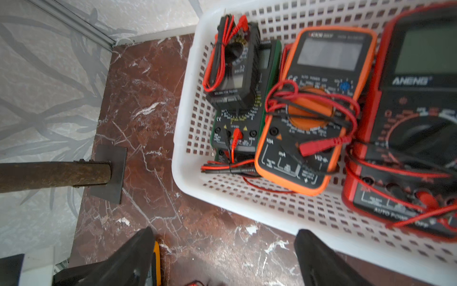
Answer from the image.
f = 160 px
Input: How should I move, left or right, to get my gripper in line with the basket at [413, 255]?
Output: Right.
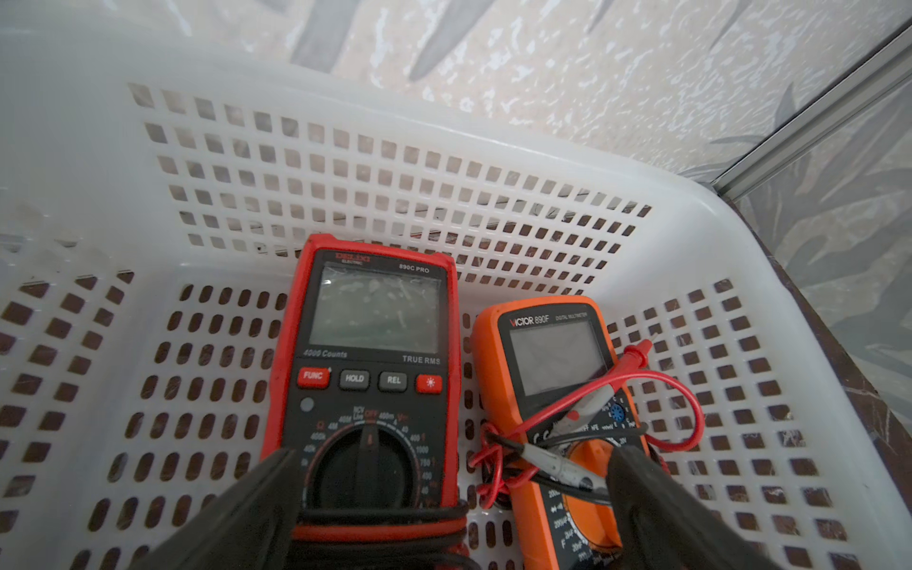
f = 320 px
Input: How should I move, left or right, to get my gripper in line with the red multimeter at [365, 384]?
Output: Left.
